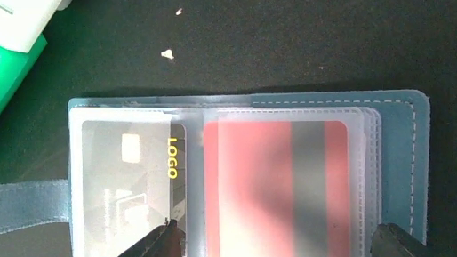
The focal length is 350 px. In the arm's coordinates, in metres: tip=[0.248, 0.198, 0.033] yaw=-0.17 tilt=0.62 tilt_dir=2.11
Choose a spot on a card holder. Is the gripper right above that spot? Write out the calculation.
Card holder: at (399, 148)
Spot straight below the gripper: (294, 229)
Offset right in the picture ~ 0.030 m
Offset up in the picture ~ 0.025 m
Picture right, in the arm's axes = (cos(yaw), sin(yaw)) = (cos(-0.17), sin(-0.17)) = (0.986, -0.169)
Picture up, in the arm's axes = (-sin(yaw), cos(yaw)) = (0.169, 0.986)
Move = offset right * picture right + offset up * picture up = 0.030 * (0.986, -0.169) + 0.025 * (0.169, 0.986) = (0.034, 0.020) m
New position = tip + move = (0.248, 0.198) + (0.034, 0.020) = (0.282, 0.218) m
Distance to move = sqrt(0.034**2 + 0.020**2) = 0.039 m
Lined up (within 0.02 m)? 0.039 >= 0.02, so no
